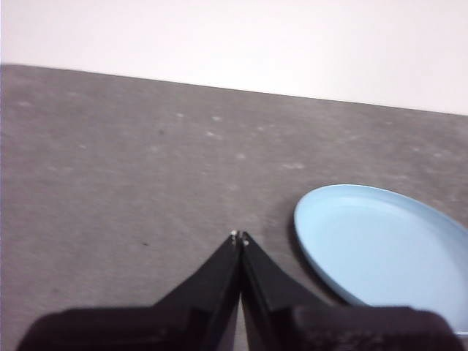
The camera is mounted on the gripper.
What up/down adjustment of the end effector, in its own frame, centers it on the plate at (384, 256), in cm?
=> Down by 12.2 centimetres.
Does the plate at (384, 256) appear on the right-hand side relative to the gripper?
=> Yep.
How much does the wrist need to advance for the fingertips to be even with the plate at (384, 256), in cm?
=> 17.3 centimetres.
